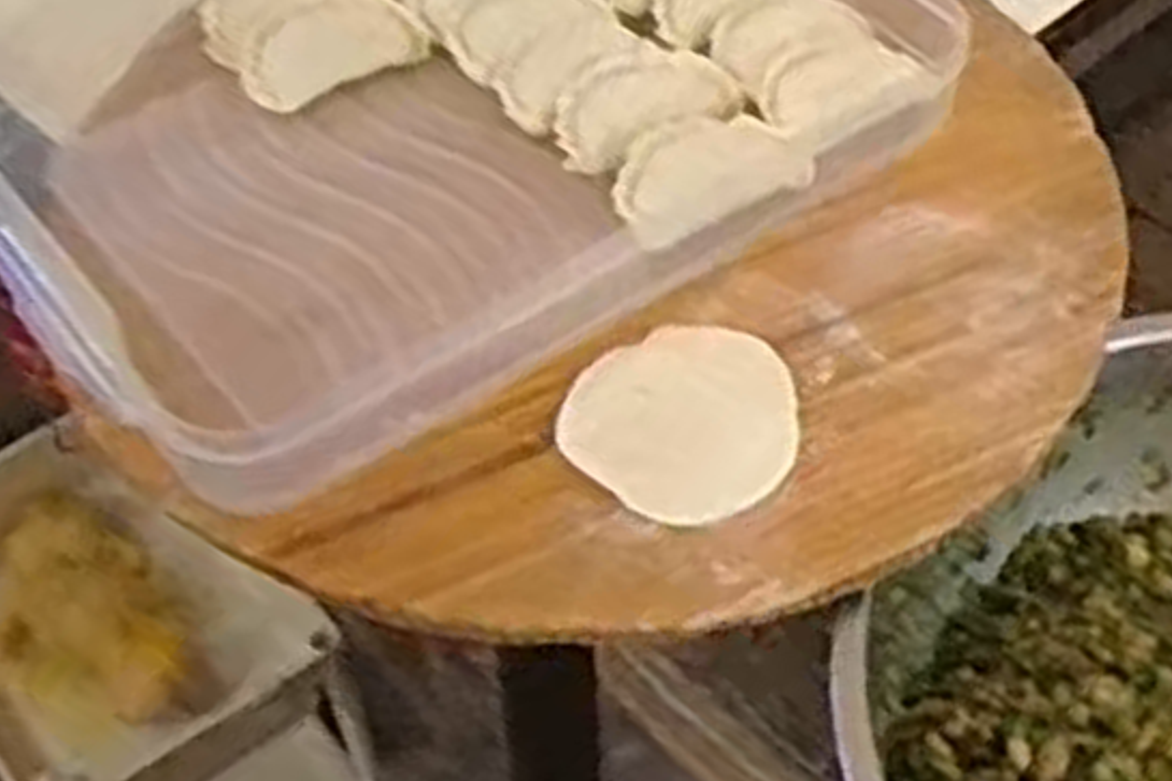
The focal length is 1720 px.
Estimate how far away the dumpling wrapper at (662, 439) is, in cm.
52.0
